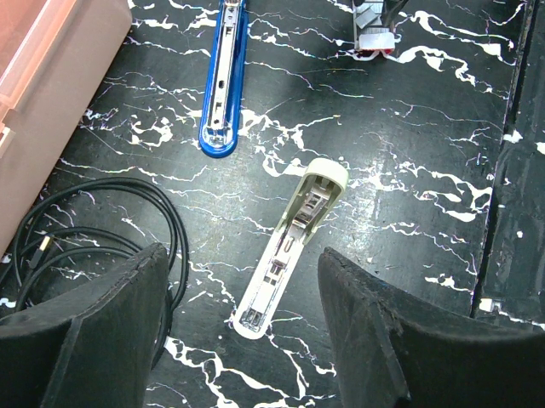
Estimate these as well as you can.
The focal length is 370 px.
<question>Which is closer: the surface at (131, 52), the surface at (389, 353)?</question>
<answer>The surface at (389, 353).</answer>
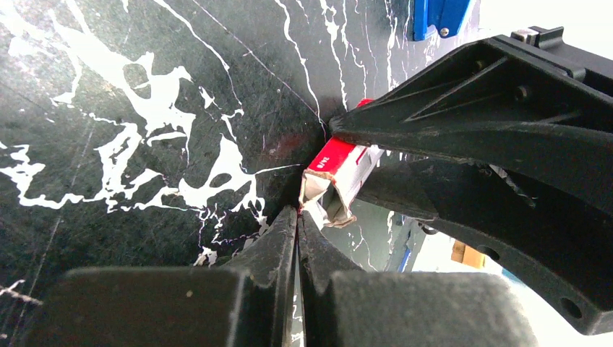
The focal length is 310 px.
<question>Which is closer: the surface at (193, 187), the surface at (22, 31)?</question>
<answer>The surface at (22, 31).</answer>
